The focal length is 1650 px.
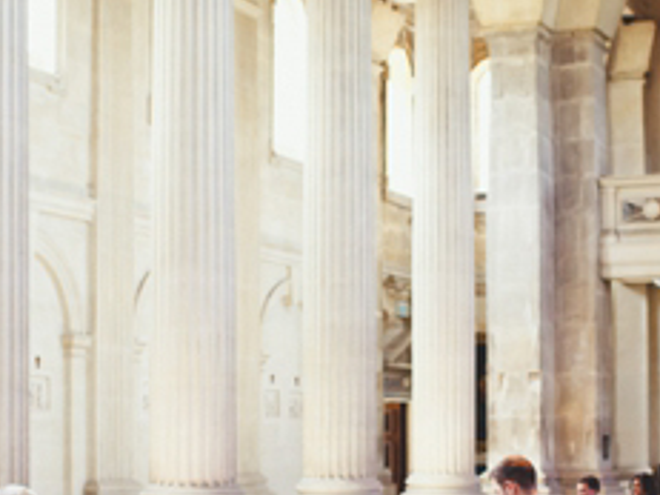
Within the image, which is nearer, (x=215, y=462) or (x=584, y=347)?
(x=215, y=462)

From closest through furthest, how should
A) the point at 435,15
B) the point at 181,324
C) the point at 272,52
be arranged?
1. the point at 181,324
2. the point at 435,15
3. the point at 272,52

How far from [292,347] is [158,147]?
36.9ft

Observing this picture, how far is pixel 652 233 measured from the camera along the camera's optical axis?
25190mm

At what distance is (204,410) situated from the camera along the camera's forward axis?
49.8 feet

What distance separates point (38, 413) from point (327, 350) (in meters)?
4.29

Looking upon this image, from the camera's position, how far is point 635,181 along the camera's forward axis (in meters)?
25.2

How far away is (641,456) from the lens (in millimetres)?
27022

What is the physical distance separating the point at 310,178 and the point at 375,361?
2194mm

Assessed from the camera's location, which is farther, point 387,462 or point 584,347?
point 387,462

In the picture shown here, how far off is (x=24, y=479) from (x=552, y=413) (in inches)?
566

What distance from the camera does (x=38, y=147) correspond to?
20.8 metres

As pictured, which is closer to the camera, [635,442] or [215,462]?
[215,462]

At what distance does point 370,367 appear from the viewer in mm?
18407

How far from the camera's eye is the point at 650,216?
2522 centimetres

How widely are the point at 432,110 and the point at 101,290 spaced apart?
494 centimetres

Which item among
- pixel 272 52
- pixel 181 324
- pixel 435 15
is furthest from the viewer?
pixel 272 52

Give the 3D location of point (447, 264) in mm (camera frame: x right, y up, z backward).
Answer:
(1544, -227, -21720)

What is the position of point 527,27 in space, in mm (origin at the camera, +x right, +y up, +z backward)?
(2961, 3295, -24865)

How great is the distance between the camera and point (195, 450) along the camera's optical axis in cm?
1522

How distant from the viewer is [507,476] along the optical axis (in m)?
7.30

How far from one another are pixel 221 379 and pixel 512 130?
10.7m

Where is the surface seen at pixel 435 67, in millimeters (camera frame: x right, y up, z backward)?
(1399, 2370, -21896)
